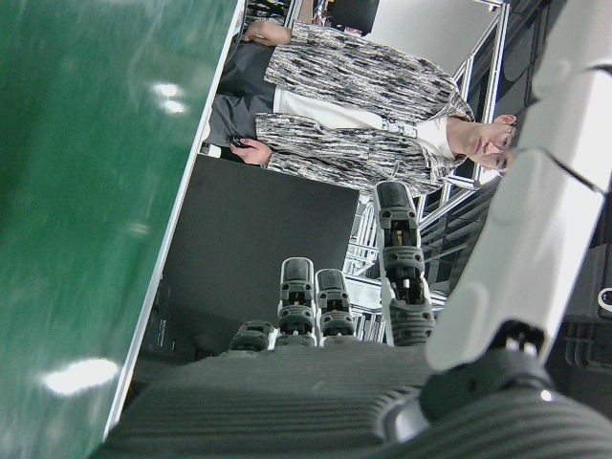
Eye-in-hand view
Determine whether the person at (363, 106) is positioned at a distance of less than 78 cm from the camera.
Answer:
no
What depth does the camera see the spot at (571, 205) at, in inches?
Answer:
3.0 in
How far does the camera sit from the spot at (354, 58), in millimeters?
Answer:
1435 mm
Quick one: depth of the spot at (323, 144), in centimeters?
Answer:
141.2 cm
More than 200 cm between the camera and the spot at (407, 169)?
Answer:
no
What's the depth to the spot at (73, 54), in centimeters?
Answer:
14.2 cm
